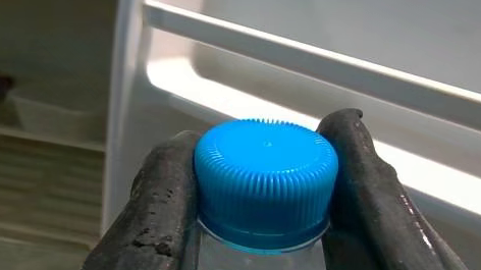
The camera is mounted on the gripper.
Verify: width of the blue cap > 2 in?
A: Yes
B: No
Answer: B
